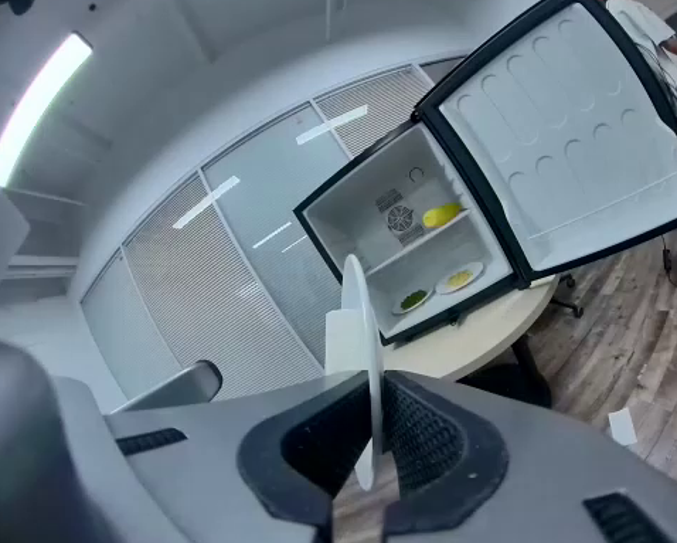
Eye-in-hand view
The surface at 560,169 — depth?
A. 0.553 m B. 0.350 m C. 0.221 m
C. 0.221 m
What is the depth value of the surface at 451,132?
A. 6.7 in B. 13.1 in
B. 13.1 in
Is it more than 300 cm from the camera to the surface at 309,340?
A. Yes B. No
B. No
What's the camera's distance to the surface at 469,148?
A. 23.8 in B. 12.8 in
B. 12.8 in
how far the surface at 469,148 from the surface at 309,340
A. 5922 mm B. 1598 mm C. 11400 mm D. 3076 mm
B. 1598 mm
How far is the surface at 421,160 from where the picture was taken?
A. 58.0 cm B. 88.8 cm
A. 58.0 cm
